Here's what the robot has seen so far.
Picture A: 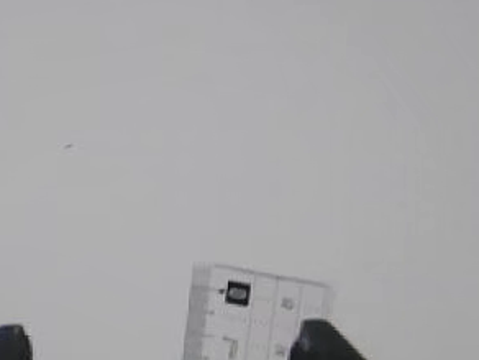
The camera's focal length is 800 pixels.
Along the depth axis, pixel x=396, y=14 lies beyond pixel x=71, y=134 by 13.0 cm.
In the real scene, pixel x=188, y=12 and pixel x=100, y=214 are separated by 24.8 cm, point to point.
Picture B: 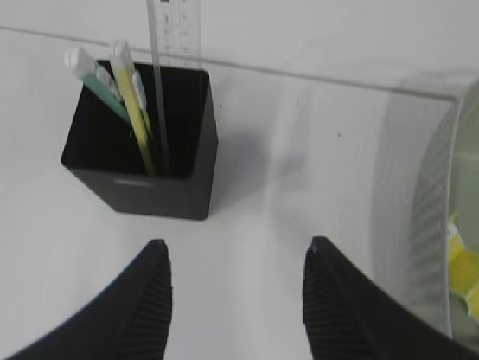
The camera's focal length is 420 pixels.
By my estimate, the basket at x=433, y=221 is 25.0 cm from the camera.
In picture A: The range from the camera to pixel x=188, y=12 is 60.8 cm.
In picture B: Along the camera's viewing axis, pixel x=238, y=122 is 34.9 cm out.
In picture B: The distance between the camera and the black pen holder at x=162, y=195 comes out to 25.9 cm.
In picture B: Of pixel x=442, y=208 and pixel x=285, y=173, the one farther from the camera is pixel x=285, y=173.
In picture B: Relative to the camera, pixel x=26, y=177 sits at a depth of 33.8 cm.
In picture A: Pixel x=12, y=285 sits 36.5 cm from the camera.
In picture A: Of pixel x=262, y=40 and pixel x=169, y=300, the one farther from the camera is pixel x=262, y=40.
